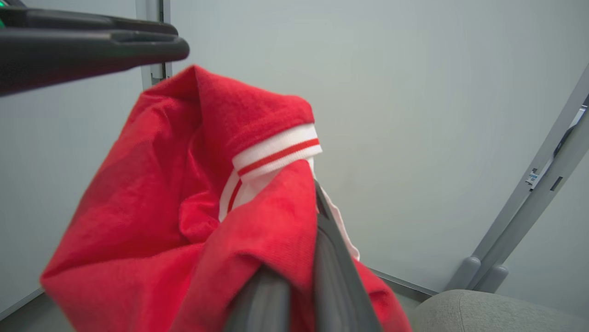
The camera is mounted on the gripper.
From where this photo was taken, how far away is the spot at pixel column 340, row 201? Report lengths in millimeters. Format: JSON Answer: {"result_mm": 645}
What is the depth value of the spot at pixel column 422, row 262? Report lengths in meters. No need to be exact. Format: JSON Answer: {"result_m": 0.63}
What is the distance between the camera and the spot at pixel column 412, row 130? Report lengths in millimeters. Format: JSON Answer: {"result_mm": 528}
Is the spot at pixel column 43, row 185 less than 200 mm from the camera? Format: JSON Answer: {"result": false}
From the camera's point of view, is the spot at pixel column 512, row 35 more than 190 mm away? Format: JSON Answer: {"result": true}
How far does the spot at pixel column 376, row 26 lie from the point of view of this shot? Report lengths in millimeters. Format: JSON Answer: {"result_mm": 478}
